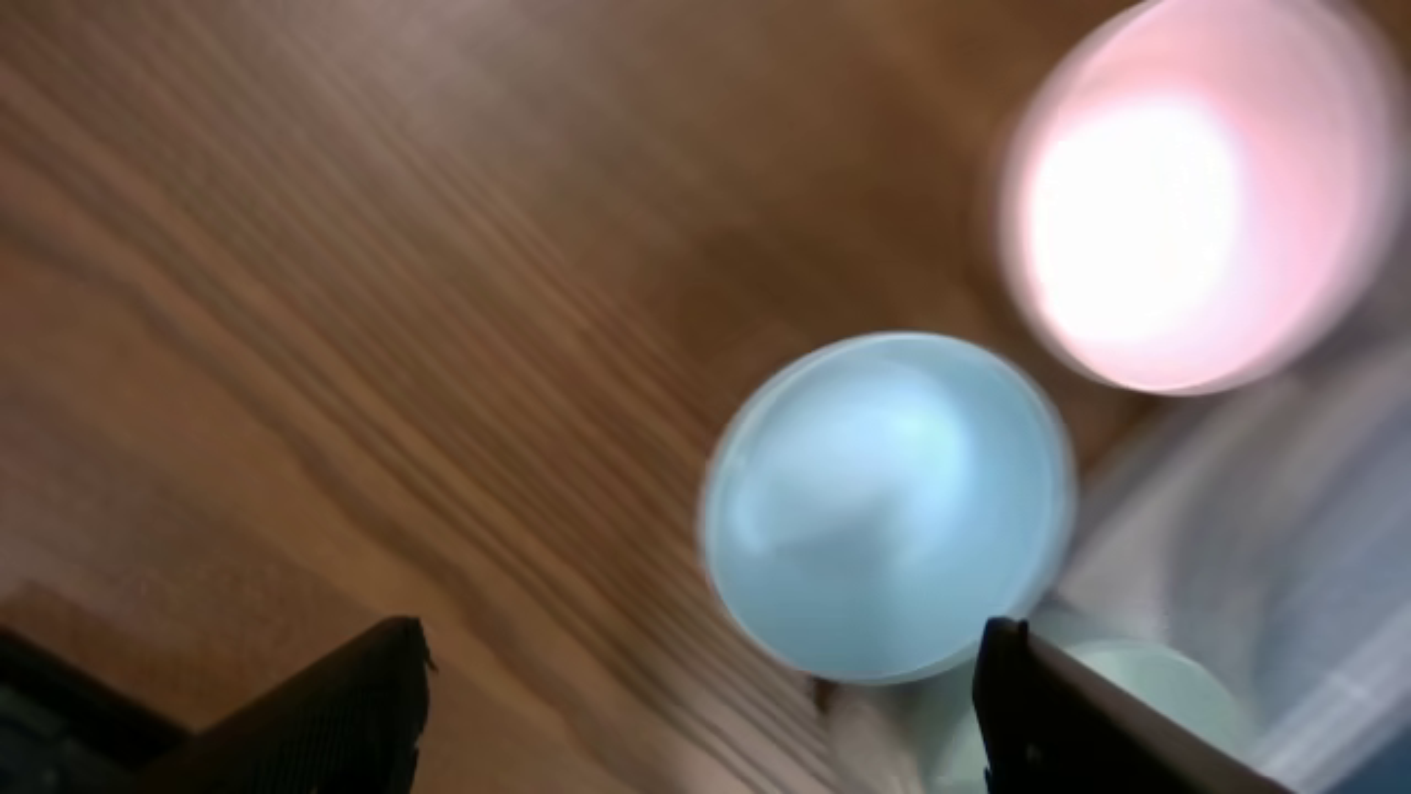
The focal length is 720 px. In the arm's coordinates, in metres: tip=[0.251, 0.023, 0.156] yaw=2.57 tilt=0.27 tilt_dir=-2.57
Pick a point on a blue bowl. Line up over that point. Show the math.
Blue bowl: at (889, 499)
Spot straight below the gripper: (650, 394)
Error right in the picture ≈ 0.092 m
Error up in the picture ≈ -0.041 m
Picture right, in the arm's axes = (cos(yaw), sin(yaw)) = (cos(2.57), sin(2.57)) = (-0.841, 0.541)
Picture up, in the arm's axes = (-sin(yaw), cos(yaw)) = (-0.541, -0.841)
Move = error right * picture right + error up * picture up = 0.092 * (-0.841, 0.541) + (-0.041) * (-0.541, -0.841) = (-0.055, 0.084) m
New position = tip + move = (0.251, 0.023) + (-0.055, 0.084) = (0.196, 0.107) m
Length of the move = sqrt((-0.055)^2 + 0.084^2) = 0.100 m
Lined up before the move (within 0.02 m)? 0.100 >= 0.02, so no
